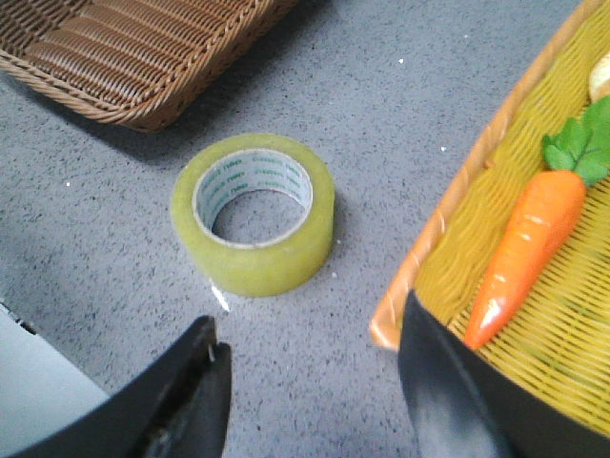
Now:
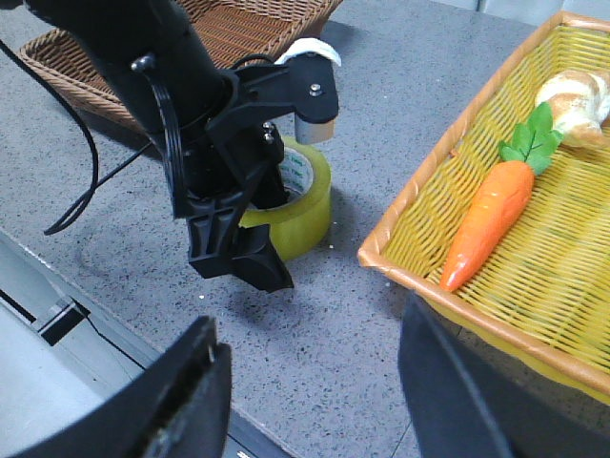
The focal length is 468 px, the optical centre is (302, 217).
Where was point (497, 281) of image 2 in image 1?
[532, 328]
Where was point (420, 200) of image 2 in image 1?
[447, 237]
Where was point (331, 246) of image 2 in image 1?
[334, 274]
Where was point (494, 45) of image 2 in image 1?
out of view
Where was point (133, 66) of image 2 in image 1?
moved
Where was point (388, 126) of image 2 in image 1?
[404, 103]
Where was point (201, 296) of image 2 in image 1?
hidden
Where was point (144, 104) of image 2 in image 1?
moved
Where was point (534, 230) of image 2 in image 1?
[580, 256]
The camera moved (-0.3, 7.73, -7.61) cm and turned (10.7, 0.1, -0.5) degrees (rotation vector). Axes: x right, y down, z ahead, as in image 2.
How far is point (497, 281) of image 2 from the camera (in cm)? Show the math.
In image 1: (532, 328)
Lens distortion: small
Without the rotation = (532, 328) rotated by (-10.7, -0.1, 0.5) degrees = (545, 428)
Disparity in y = 428 - 281 = 147 px
Pixels from centre = 428 - 217 = 211 px
Depth = (focal length × move down - pixels from centre × move ahead) / disparity = (468 × 7.73 - 211 × (-7.61)) / 147 = (3617.64 - (-1605.71)) / 147 = 5223.35 / 147 = 35.5 cm
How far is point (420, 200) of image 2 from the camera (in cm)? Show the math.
In image 1: (447, 237)
Lens distortion: small
Without the rotation = (447, 237) rotated by (-10.7, -0.1, 0.5) degrees = (449, 328)
Disparity in y = 328 - 200 = 128 px
Pixels from centre = 328 - 217 = 111 px
Depth = (focal length × move down - pixels from centre × move ahead) / disparity = (468 × 7.73 - 111 × (-7.61)) / 128 = (3617.64 - (-844.71)) / 128 = 4462.35 / 128 = 34.9 cm
